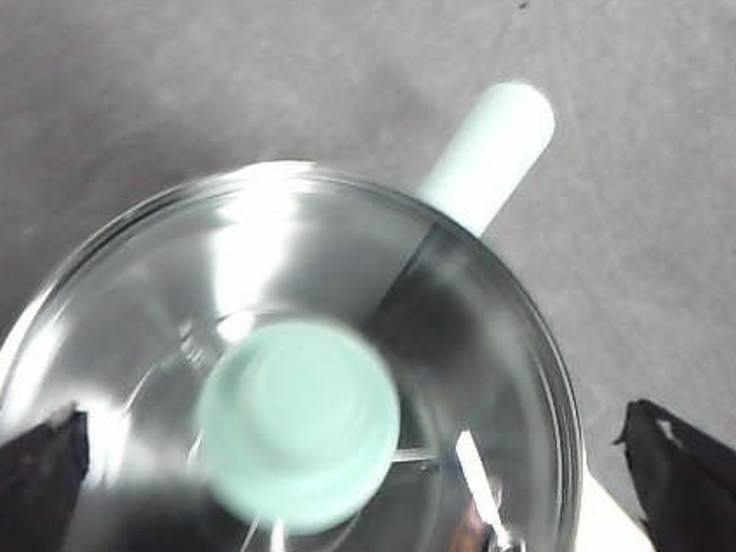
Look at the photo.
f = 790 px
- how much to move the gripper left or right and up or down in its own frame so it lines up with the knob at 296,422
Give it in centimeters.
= left 1.4 and down 2.6
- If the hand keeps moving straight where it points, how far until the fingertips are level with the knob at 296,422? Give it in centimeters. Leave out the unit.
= 4.1
